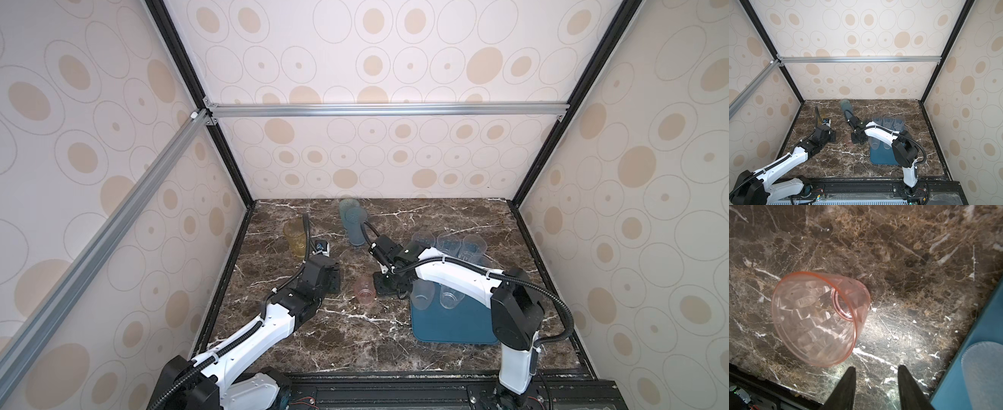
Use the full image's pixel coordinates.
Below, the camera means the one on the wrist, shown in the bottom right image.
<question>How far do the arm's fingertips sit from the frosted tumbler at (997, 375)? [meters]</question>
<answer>0.099 meters</answer>
